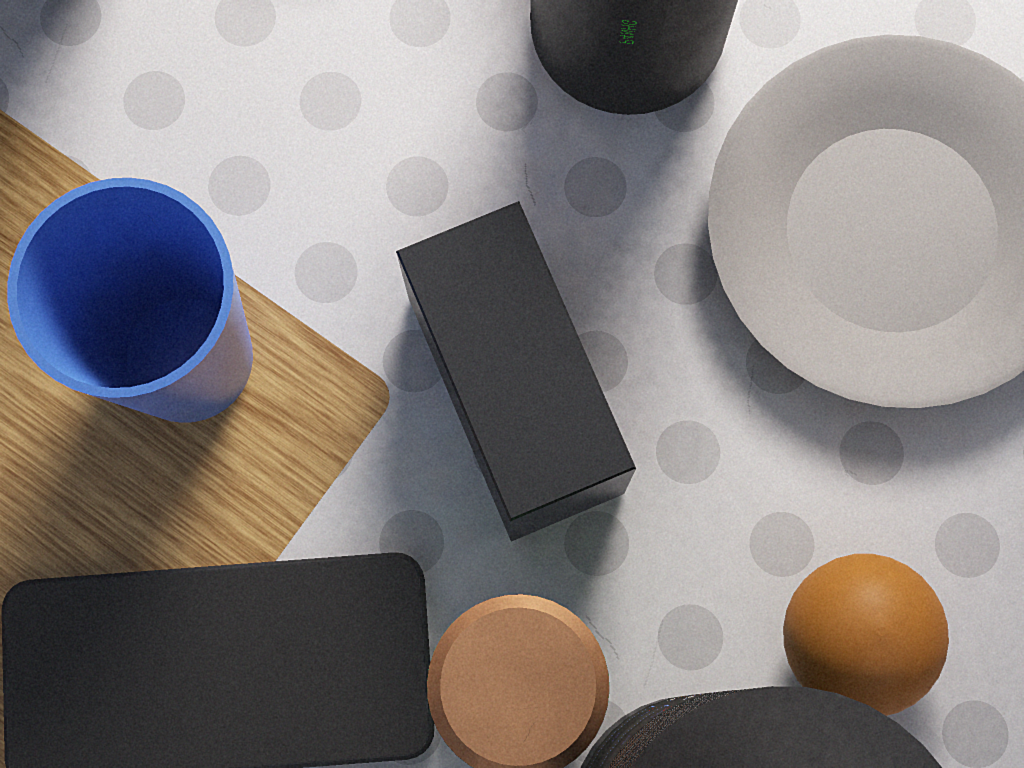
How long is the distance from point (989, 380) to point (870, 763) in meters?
0.29

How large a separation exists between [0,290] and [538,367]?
21.9 centimetres

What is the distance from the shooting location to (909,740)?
1.325ft

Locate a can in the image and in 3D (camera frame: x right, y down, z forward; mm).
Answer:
(518, 684), at (2, 87, 507)

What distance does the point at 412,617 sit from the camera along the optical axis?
0.64 meters

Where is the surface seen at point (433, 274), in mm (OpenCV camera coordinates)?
(-27, -37, 595)

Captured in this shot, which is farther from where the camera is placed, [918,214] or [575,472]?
[918,214]

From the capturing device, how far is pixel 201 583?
638 millimetres

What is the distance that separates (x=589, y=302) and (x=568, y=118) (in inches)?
2.88

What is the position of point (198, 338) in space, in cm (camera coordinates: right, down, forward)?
(-11.7, -1.7, 65.9)

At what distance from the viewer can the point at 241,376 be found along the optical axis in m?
0.64

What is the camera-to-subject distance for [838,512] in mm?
650

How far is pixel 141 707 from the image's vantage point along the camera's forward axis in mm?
630

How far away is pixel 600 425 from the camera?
58.5 cm

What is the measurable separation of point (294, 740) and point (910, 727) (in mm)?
222

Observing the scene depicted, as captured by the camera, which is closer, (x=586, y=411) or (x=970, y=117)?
(x=586, y=411)

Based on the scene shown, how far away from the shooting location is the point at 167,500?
2.139ft

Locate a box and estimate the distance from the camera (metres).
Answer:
[516, 371], 0.588 metres

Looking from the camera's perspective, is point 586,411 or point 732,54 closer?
point 586,411
